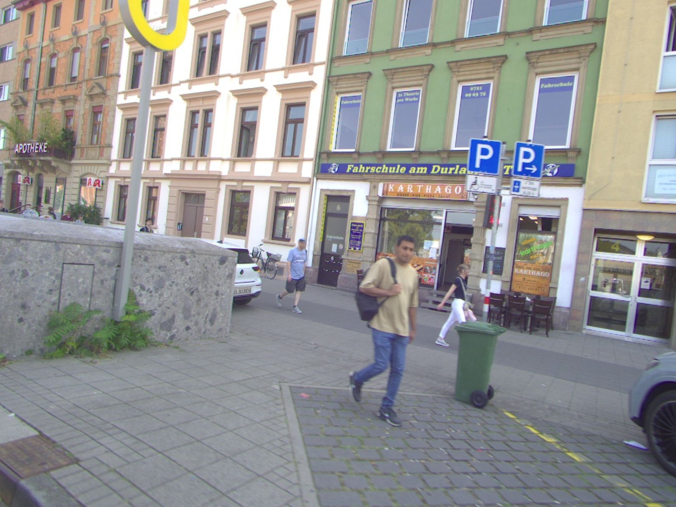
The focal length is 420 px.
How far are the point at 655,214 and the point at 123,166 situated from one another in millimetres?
23858

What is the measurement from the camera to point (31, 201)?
2858cm

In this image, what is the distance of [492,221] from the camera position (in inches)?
458

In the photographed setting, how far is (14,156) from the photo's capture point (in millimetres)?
27888

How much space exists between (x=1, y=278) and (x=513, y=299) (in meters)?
9.70

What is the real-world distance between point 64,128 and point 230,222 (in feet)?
52.1

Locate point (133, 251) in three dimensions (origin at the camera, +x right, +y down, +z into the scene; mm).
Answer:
(-2460, -24, 5188)

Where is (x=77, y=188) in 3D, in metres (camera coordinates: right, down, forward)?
(-15.16, -3.62, 25.34)

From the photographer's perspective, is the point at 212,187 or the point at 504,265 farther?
the point at 212,187

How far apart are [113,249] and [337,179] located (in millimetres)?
11126

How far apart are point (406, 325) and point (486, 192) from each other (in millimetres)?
2242

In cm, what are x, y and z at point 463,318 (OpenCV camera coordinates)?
(244, 121, 790)

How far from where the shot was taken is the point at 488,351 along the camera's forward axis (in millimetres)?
4723

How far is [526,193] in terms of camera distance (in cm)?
530

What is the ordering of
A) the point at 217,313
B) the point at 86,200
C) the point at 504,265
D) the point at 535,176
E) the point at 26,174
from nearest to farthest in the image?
the point at 535,176, the point at 217,313, the point at 504,265, the point at 86,200, the point at 26,174

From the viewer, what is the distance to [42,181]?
1114 inches

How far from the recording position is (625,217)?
10489 millimetres

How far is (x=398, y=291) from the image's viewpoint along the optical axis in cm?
388

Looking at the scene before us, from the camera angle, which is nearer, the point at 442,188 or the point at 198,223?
the point at 442,188

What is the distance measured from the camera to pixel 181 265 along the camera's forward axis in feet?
19.0

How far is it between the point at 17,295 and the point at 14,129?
29.5 metres

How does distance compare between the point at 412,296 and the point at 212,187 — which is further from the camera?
the point at 212,187

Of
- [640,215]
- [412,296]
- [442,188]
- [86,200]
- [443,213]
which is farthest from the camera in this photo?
[86,200]
